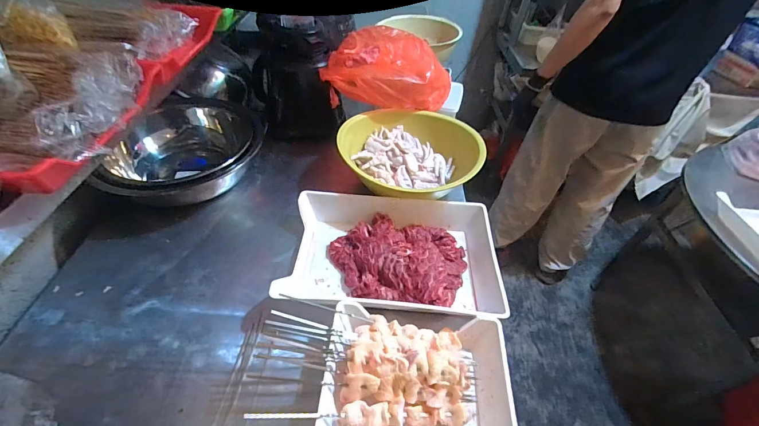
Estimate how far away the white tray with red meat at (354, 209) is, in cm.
67.3
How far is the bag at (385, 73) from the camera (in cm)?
87.9
